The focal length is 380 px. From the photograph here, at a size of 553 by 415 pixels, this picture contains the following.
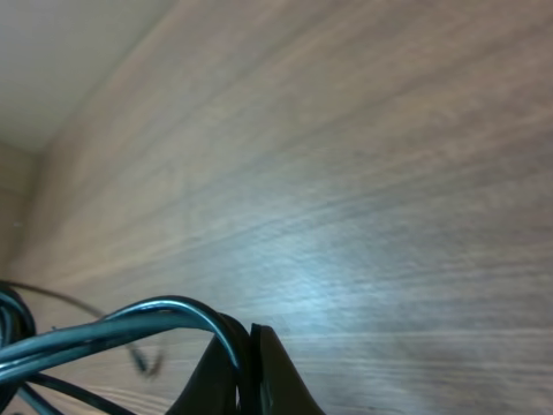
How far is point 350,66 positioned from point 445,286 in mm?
159

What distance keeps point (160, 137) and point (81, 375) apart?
27.8 centimetres

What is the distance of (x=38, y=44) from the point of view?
0.587 meters

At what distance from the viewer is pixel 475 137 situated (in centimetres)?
19.1

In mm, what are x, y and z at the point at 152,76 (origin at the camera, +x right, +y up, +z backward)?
(-171, 180, -501)

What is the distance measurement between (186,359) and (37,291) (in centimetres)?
42.4

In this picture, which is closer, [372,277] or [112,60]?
[372,277]

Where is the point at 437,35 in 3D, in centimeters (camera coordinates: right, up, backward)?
(9.3, 10.0, -22.3)

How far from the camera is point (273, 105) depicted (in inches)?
11.99

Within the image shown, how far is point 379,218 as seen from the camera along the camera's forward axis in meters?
0.213

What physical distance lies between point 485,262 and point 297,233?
0.110 m

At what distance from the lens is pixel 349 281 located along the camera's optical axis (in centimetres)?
21.3

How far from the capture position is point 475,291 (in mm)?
171

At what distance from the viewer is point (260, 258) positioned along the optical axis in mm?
264

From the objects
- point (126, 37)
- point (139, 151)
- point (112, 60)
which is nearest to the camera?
point (139, 151)

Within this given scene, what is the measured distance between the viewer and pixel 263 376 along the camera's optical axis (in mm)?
67

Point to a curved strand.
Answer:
(151,317)

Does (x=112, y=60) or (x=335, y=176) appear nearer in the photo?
(x=335, y=176)
